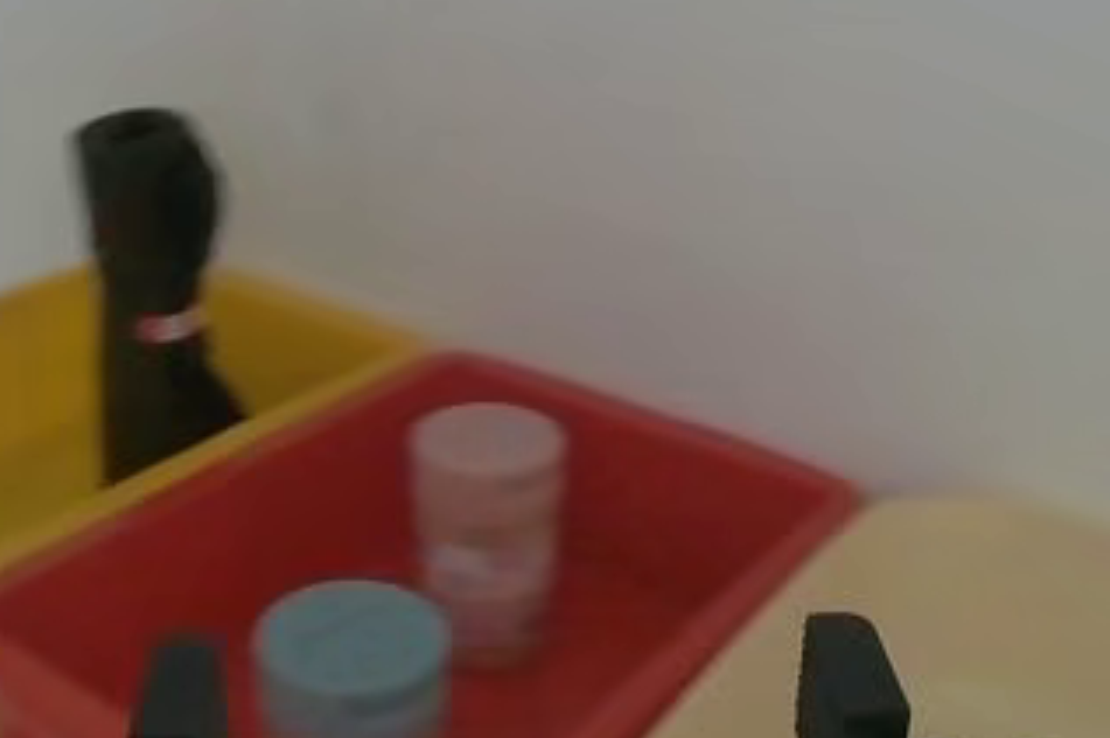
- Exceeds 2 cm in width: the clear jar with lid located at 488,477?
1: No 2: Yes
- 2
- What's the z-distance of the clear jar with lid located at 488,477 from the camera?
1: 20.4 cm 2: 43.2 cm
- 2
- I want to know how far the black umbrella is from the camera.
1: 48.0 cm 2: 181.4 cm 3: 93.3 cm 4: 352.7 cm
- 1
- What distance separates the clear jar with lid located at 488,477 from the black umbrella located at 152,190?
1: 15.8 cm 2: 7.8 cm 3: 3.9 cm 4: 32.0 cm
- 1
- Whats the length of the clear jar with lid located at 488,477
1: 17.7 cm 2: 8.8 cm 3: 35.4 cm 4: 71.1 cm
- 2
